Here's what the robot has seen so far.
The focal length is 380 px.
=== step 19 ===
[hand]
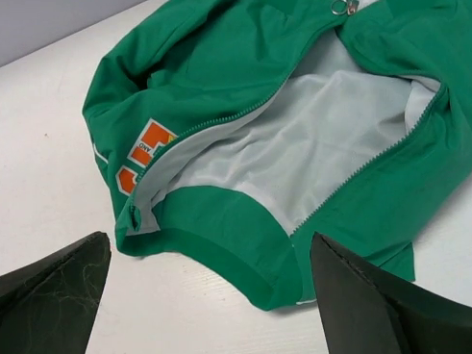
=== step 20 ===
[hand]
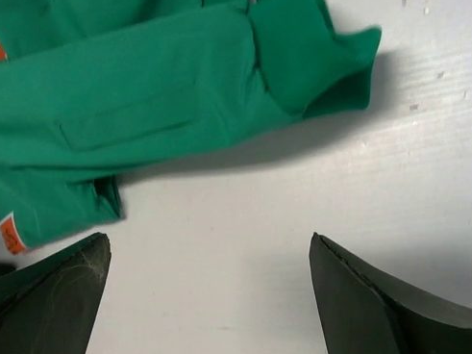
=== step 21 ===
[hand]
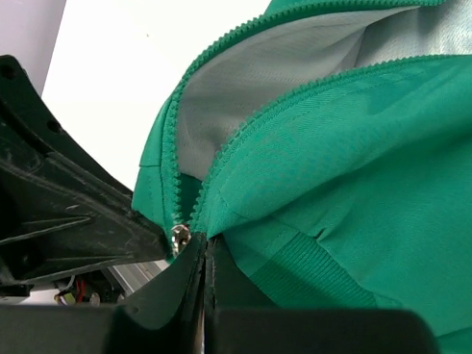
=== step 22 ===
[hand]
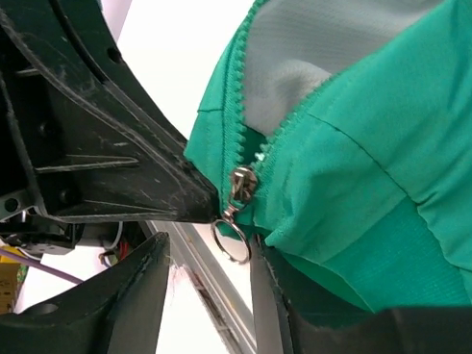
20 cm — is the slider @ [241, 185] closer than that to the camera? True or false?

True.

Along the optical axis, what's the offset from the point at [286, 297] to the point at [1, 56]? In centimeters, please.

Roughly 6.3 cm.

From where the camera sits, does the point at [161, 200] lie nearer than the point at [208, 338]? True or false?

True.

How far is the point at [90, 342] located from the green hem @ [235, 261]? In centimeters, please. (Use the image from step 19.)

Roughly 21.7 cm.

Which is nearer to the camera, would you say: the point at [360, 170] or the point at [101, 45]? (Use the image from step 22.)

The point at [360, 170].

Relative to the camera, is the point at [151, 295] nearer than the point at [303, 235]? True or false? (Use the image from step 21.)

True.

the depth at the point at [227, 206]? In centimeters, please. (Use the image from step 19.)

Roughly 42.0 cm.

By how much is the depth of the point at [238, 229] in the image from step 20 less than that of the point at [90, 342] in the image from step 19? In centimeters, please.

16.5 cm.

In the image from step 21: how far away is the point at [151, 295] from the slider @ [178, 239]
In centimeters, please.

Roughly 6.4 cm.

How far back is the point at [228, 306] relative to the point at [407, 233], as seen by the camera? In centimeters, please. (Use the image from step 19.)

Roughly 6.8 cm.

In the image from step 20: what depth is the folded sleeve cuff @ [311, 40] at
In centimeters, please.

Roughly 20.5 cm.

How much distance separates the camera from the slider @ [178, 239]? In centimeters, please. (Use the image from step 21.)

Roughly 14.6 cm.

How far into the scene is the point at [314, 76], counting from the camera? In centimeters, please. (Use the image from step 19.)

Roughly 41.9 cm.

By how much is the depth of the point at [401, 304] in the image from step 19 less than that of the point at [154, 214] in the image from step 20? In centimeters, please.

24.4 cm.

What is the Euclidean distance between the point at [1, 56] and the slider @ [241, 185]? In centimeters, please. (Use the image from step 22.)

Roughly 10.7 cm.

